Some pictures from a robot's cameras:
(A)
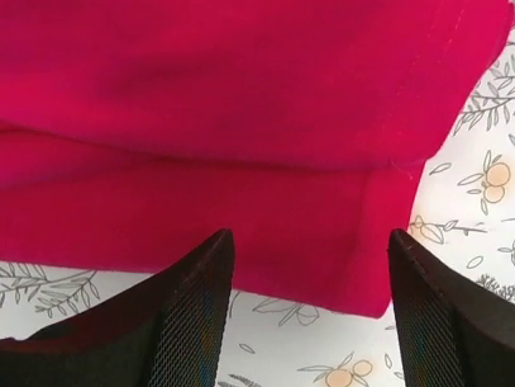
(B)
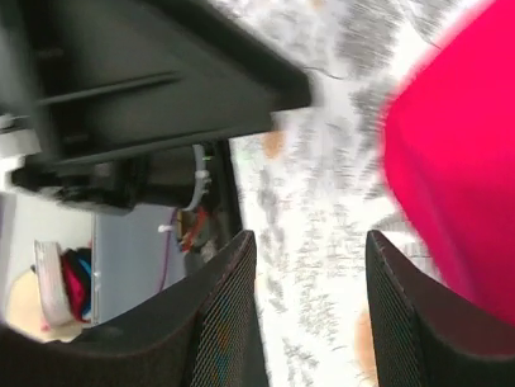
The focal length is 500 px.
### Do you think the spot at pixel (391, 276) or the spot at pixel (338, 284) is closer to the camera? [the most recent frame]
the spot at pixel (391, 276)

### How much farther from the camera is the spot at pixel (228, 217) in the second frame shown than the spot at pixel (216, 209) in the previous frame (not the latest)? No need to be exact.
10 in

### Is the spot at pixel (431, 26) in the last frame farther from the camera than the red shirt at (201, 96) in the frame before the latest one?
yes

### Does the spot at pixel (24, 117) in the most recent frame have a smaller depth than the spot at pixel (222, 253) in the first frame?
no

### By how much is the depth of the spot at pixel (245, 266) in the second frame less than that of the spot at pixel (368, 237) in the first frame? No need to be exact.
2 in

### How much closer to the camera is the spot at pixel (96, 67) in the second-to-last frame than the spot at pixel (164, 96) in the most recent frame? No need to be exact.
2 in

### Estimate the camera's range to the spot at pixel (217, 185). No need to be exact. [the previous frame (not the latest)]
about 7 in

